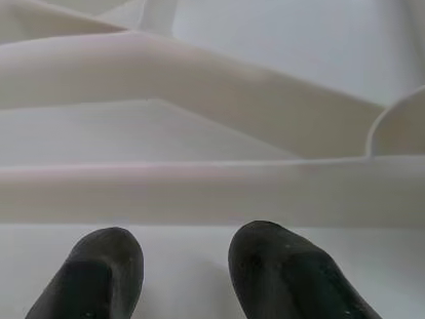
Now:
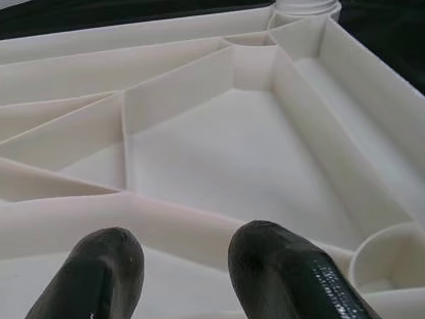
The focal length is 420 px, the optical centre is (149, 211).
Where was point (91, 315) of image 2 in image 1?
on the gripper
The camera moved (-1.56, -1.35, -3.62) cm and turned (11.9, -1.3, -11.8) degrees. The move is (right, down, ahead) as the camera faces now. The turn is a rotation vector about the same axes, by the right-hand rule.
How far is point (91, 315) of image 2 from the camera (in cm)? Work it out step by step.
Same point in image 1: it moves with the camera, so can't triangulate
Depth ≈ 6.2 cm
